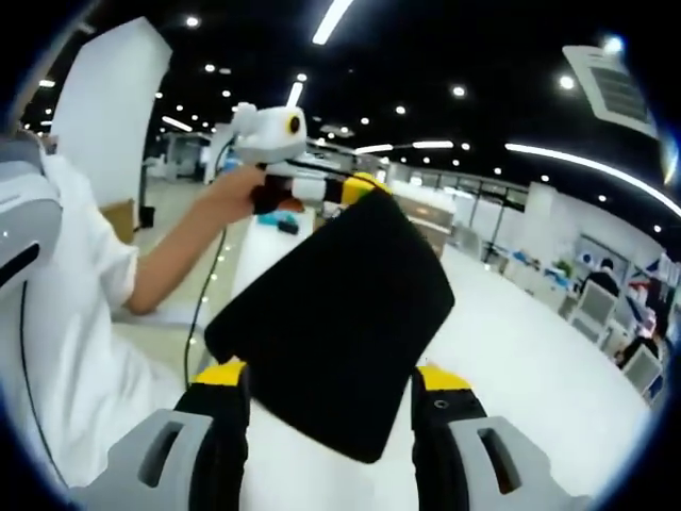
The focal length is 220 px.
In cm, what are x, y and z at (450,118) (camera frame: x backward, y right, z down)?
(-313.0, 212.4, -267.7)

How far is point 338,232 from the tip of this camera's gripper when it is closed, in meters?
0.113

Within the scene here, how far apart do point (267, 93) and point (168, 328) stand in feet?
16.842

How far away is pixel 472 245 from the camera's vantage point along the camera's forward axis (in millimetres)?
2312

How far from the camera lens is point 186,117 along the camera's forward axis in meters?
4.243

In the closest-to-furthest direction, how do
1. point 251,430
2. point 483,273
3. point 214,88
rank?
point 251,430 < point 483,273 < point 214,88

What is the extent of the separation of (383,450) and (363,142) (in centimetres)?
660.1

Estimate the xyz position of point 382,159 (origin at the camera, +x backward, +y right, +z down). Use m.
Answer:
(-5.636, 1.290, -2.869)

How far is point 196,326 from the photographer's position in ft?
1.108

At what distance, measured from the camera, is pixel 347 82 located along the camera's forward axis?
2.963m

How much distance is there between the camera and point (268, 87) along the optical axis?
338.1cm

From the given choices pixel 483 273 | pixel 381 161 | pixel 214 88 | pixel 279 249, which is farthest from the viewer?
pixel 381 161

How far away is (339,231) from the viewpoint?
20.3 cm

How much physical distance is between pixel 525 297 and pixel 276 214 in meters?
1.069

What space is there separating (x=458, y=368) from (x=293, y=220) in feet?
2.125

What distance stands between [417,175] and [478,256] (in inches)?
176.18

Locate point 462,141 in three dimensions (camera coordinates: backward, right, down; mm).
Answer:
(-3802, 2752, -2663)

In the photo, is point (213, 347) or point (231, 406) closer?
point (231, 406)

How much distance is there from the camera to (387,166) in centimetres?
573.2

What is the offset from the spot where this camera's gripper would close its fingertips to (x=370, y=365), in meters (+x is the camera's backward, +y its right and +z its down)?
(-0.084, 0.025, 0.048)

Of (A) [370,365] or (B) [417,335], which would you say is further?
(B) [417,335]

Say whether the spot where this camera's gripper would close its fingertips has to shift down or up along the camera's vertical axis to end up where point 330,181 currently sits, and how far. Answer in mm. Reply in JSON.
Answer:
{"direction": "up", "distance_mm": 137}

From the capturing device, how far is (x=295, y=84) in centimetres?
295.6

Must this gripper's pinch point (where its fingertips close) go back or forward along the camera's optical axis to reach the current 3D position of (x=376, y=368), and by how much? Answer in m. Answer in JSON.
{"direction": "forward", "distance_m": 0.087}

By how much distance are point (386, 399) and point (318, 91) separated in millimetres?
4781

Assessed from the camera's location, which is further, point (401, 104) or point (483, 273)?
point (401, 104)

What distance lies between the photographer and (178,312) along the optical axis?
13.31 inches
